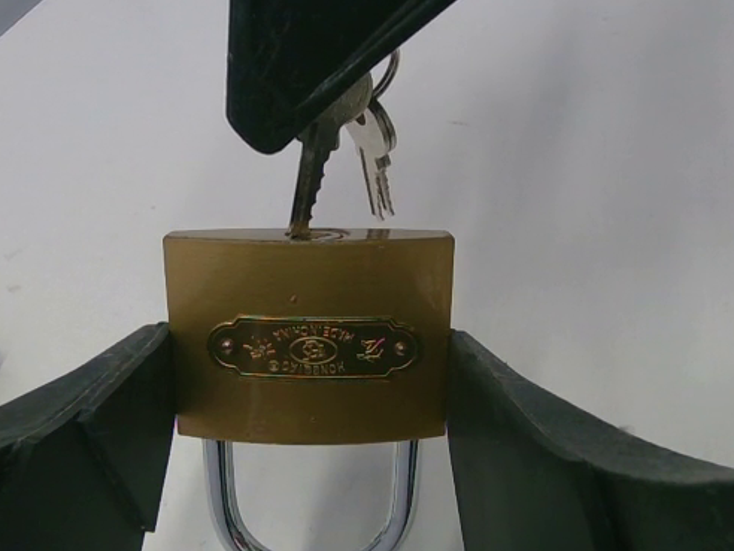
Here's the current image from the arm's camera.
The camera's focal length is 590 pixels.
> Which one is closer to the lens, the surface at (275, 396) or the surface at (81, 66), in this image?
surface at (275, 396)
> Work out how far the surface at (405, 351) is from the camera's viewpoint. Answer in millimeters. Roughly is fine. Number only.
135
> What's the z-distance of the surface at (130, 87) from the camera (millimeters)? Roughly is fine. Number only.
452
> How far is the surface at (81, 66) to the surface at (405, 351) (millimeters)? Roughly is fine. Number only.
482
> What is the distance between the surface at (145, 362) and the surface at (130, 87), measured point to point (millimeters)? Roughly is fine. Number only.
404
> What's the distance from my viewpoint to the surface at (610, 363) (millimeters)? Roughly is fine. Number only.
247
